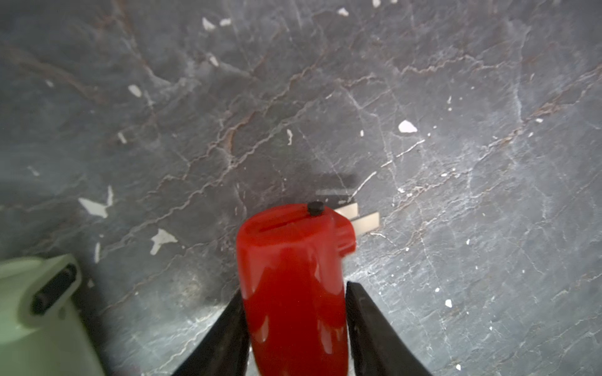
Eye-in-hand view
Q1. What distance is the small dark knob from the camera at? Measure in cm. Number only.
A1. 8.2

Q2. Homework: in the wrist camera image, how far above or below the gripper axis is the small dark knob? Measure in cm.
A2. up 4.2

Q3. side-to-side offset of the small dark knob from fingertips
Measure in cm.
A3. right 0.4

